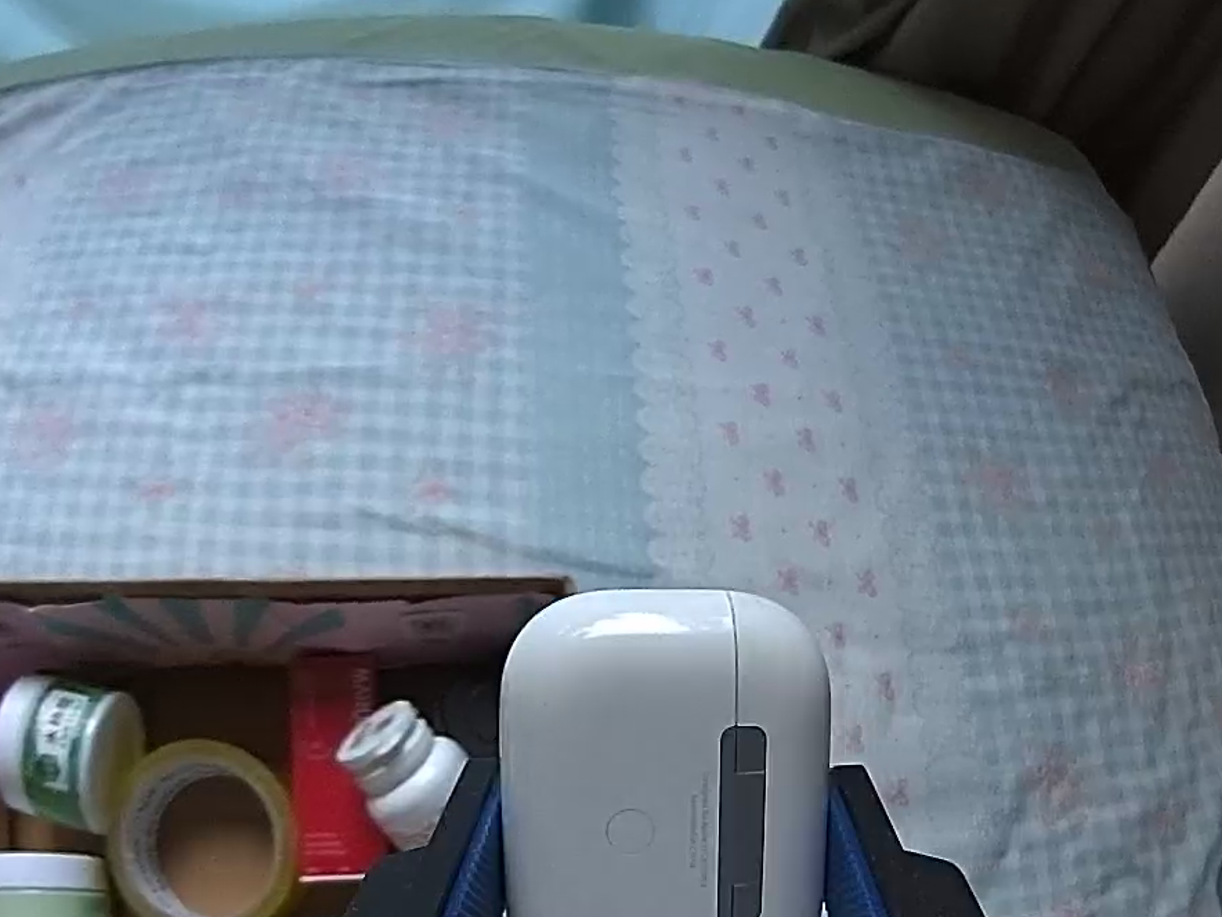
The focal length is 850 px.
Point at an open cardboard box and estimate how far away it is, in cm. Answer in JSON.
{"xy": [227, 603], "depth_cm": 33.1}
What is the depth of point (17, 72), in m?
0.51
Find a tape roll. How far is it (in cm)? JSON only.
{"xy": [206, 841], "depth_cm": 36.4}
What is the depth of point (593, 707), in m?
0.10
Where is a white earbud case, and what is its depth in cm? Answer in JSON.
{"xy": [665, 797], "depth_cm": 10.1}
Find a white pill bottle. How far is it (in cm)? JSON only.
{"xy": [407, 769], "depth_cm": 33.1}
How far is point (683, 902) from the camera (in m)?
0.10
